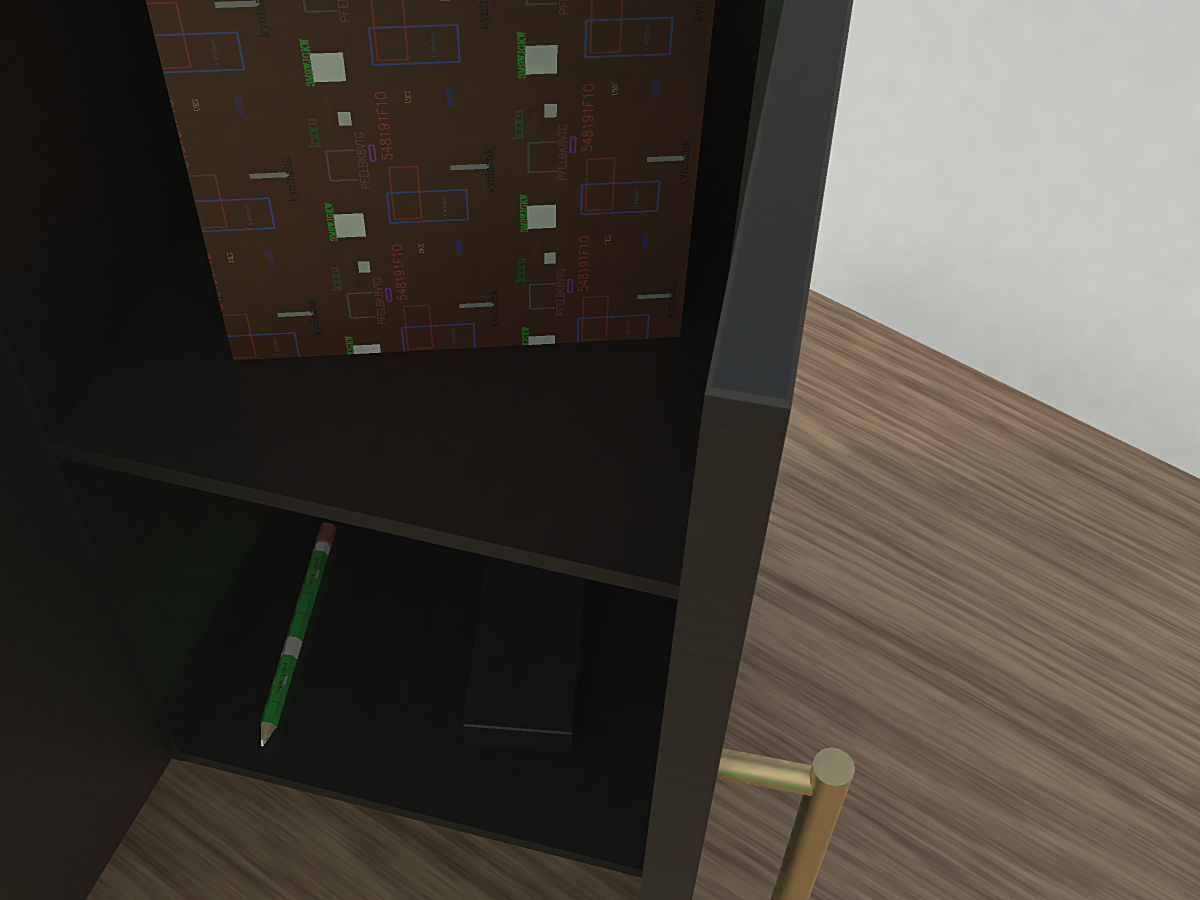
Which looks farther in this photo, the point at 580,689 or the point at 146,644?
the point at 580,689

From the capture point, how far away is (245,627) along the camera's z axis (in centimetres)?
75.9

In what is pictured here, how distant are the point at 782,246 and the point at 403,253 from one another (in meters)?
0.282

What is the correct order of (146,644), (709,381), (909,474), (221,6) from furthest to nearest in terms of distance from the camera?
(909,474), (146,644), (221,6), (709,381)

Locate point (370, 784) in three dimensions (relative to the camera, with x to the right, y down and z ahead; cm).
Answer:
(-10.9, 15.9, 70.8)

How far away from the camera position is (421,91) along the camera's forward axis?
46.7cm

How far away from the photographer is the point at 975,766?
732 millimetres

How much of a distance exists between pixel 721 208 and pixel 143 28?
23.0cm

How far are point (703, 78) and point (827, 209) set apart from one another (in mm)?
1564

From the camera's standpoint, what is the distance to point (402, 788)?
2.319ft

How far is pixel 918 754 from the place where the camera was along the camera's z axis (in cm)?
73.5

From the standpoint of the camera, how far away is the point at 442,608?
0.770 meters

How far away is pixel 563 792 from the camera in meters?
0.708

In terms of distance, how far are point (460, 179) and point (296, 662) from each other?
13.23 inches

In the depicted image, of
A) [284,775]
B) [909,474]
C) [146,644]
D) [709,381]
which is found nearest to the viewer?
[709,381]

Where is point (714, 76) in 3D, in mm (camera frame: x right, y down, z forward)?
(43, -139, 554)

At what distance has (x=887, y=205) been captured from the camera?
200.9cm

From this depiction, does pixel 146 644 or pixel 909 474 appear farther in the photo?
pixel 909 474

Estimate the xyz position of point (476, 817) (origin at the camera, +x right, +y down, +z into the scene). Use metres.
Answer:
(-0.058, 0.172, 0.699)

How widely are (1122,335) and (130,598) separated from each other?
1.526 metres

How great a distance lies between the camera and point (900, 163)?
6.770 ft

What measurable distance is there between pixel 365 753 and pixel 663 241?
0.321m

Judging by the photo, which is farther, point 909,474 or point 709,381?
point 909,474
